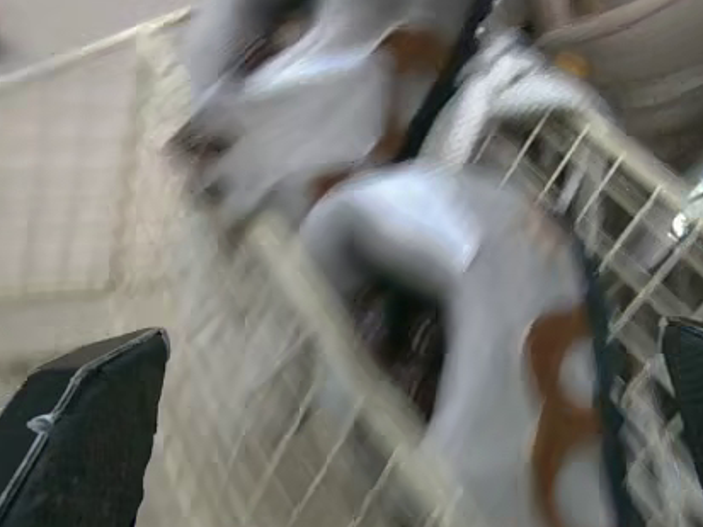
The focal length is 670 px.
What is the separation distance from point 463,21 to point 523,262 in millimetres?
63

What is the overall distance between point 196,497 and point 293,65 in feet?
0.53

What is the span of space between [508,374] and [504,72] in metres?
0.08

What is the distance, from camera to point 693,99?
0.16m

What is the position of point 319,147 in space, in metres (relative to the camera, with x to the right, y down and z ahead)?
(-0.007, -0.025, 0.146)

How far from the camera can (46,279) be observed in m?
0.28

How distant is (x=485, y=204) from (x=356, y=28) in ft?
0.15

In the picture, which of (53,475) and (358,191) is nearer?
(53,475)

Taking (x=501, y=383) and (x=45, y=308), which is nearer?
(x=501, y=383)

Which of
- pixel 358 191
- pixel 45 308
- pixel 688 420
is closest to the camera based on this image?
pixel 688 420

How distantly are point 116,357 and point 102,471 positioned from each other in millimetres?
14

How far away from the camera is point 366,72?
143 millimetres

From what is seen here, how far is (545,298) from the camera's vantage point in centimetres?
13.7

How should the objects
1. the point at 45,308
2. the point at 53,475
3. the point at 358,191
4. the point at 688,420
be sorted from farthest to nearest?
the point at 45,308
the point at 358,191
the point at 688,420
the point at 53,475

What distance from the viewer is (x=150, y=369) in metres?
0.09

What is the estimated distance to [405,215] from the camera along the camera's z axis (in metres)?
0.14

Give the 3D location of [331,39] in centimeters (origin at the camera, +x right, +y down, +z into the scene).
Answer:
(-0.4, -4.6, 14.0)

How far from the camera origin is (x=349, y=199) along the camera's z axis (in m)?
0.14

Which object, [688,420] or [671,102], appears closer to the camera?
[688,420]

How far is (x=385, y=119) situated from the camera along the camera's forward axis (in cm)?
15.1

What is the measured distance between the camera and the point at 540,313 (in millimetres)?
135

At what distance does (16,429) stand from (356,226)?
0.09 m

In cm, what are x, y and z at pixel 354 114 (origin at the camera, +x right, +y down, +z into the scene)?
(0.1, -3.2, 14.5)
